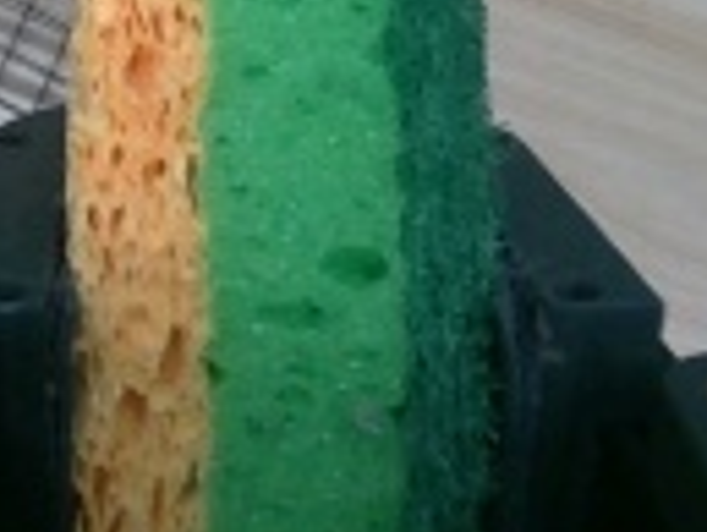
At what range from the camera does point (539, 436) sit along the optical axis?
83mm

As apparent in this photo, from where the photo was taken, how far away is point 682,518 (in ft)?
0.242

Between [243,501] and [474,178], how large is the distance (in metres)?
0.026

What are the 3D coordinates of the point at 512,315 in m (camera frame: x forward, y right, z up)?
(0.085, 0.010, -0.003)

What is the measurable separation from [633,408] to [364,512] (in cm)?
2.0

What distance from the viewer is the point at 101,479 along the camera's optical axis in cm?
7.7

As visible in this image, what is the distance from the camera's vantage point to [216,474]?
0.246 feet

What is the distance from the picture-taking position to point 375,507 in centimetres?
7.7

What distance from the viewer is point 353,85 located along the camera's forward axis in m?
0.079

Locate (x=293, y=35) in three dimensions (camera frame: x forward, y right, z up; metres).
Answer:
(0.079, -0.004, 0.015)

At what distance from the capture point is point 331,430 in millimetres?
76

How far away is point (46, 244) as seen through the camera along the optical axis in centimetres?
8.2

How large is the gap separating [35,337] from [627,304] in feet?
0.127

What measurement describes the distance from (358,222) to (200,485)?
19 millimetres

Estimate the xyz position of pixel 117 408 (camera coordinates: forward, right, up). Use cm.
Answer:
(7.7, -1.5, -0.9)

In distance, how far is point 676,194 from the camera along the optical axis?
33.2cm
